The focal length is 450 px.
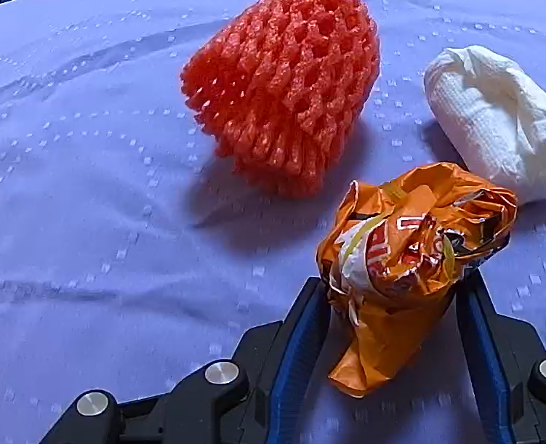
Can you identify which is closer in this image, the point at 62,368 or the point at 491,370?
the point at 491,370

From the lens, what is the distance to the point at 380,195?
4.26 inches

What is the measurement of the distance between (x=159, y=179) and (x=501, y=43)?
18.8 centimetres

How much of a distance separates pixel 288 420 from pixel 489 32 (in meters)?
0.23

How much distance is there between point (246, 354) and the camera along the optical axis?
0.298ft

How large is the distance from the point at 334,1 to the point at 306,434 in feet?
0.44

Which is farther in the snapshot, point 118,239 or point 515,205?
point 118,239

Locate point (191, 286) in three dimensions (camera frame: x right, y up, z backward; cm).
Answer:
(-2.8, -2.2, -14.7)

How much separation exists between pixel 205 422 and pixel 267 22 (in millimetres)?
118

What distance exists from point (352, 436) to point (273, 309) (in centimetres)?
4.6

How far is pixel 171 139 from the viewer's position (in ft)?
0.63

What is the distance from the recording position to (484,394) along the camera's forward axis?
0.256ft

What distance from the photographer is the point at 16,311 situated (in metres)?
0.15

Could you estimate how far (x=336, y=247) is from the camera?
0.10 meters

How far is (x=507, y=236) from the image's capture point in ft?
0.33

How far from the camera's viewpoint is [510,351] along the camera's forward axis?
76mm

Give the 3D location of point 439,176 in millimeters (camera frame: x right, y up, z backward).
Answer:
(44, 12, -111)

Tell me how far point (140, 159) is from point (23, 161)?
0.07m

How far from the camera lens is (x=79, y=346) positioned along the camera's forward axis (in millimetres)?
139

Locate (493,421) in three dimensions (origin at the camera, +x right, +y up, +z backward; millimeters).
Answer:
(37, -38, -68)

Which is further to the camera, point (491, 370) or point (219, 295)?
point (219, 295)

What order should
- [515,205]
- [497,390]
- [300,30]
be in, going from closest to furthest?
[497,390] < [515,205] < [300,30]

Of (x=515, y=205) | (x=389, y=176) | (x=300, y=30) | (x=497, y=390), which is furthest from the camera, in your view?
(x=389, y=176)
